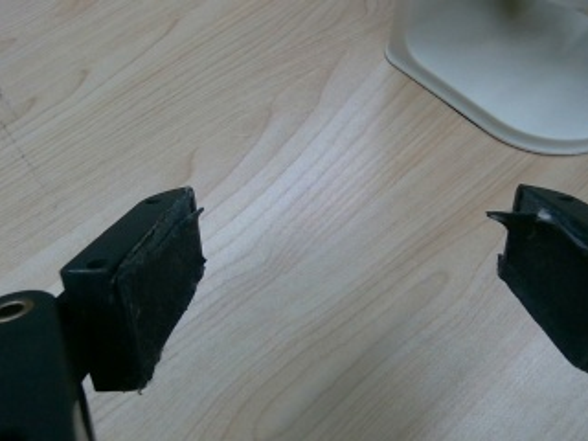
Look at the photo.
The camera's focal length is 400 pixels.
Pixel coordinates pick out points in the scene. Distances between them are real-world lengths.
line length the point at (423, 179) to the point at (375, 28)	11.4 centimetres
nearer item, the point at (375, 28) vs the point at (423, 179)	the point at (423, 179)
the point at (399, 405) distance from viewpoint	15.4 centimetres
